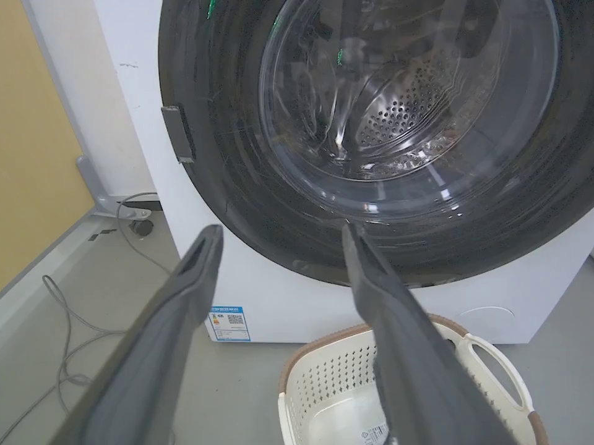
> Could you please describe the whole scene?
A white front-loading washing machine with a large, dark-rimmed round door stands on a grey floor, with a cream perforated basket in front of it. A grey cable lies on the floor to the left, near a yellowish panel. Two dark gripper fingers reach into the view from the bottom.
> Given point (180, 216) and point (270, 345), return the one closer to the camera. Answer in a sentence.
Point (180, 216) is nearer the lens.
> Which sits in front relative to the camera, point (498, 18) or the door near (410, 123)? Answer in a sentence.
Point (498, 18) is the nearer one.
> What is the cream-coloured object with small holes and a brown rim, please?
It is a plastic laundry basket.
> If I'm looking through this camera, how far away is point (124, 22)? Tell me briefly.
Approximately 28.4 centimetres.
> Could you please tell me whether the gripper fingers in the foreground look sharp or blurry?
They look blurry.
